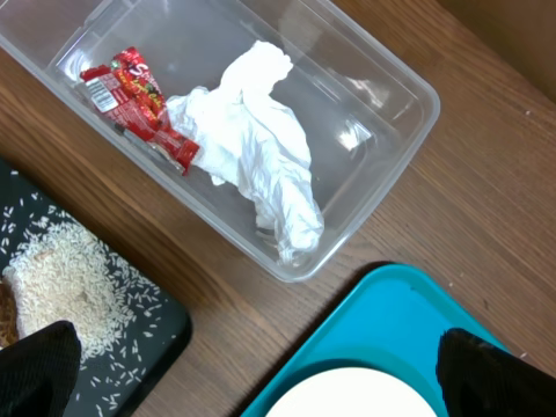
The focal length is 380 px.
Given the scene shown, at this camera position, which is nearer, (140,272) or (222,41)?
(140,272)

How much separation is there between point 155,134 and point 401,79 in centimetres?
21.3

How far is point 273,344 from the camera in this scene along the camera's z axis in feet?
1.187

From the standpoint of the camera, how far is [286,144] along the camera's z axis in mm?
322

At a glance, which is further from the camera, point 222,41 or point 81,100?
point 222,41

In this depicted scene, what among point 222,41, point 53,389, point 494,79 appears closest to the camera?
point 53,389

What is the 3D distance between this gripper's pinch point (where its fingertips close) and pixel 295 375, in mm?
294

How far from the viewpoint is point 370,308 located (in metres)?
0.376

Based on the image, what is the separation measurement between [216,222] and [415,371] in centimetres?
24.7

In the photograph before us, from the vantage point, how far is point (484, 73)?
0.422 meters

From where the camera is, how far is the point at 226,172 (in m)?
0.345

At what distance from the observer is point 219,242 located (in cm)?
36.5

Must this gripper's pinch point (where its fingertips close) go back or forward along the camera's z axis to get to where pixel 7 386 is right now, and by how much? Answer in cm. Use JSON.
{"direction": "back", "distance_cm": 2.8}

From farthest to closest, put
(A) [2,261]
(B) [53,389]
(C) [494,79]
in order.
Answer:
(C) [494,79] → (A) [2,261] → (B) [53,389]

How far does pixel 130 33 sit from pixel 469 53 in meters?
0.364

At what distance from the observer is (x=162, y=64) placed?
0.374 meters

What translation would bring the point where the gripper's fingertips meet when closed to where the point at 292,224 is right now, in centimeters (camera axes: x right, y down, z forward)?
(1.6, -2.2, 20.1)

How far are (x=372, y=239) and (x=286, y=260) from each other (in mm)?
117

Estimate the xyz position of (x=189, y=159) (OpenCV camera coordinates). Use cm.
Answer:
(-7.8, -4.3, 32.7)

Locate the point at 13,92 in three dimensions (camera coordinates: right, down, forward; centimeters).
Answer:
(-25.9, -11.4, 35.4)

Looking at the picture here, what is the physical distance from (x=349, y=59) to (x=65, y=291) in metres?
0.330

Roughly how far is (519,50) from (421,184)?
0.592ft

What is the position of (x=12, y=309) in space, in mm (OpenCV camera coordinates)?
(-239, 91, 324)

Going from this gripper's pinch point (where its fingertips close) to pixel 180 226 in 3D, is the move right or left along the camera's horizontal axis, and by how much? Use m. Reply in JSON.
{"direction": "left", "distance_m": 0.090}

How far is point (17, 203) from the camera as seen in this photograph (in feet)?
1.117

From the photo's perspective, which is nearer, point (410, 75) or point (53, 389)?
point (53, 389)

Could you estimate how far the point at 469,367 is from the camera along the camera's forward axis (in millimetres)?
84
